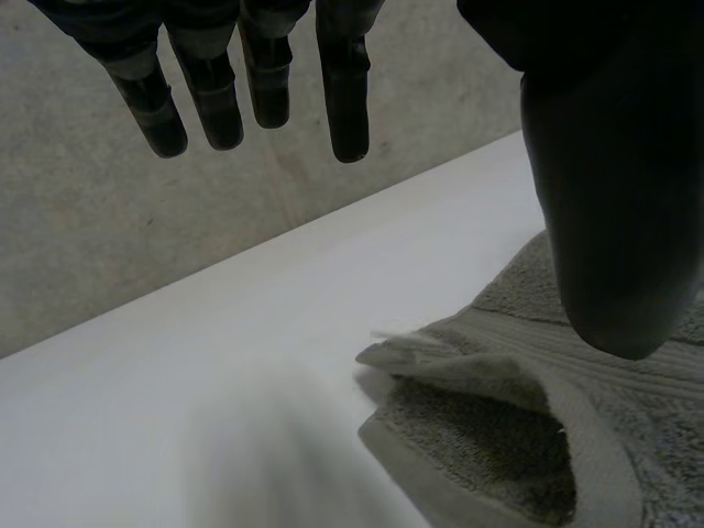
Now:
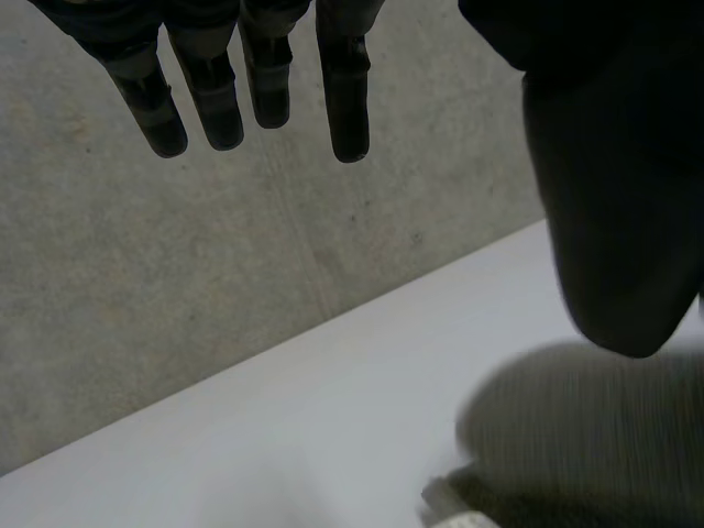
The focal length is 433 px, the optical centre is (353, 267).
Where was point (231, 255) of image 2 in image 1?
[188, 157]
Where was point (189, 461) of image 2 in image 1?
[149, 354]
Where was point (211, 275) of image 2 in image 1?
[168, 177]
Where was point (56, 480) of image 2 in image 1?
[14, 378]
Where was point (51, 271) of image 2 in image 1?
out of view
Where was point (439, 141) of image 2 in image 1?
[410, 41]
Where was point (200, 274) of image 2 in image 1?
[156, 176]
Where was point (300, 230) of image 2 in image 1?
[262, 132]
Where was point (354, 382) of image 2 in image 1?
[316, 279]
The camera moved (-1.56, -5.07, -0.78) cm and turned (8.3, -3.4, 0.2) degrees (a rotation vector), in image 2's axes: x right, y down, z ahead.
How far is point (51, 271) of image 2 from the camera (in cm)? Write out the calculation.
In image 1: out of view, so can't triangulate
Depth ≈ 58.4 cm
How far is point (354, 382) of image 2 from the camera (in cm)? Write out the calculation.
In image 1: (316, 279)
Lens distortion: small
Corrected for the turn = (316, 279) rotated by (-8.3, 3.4, -0.2) degrees = (342, 342)
Parallax in y = 342 − 382 = -40 px
Pixels from centre = 342 − 267 = 75 px
Depth = (focal length × move down − pixels from centre × move ahead) / parallax = (433 × (-5.07) − 75 × (-0.78)) / (-40) = (-2195.31 − (-58.5)) / (-40) = -2136.81 / (-40) = 53.4 cm
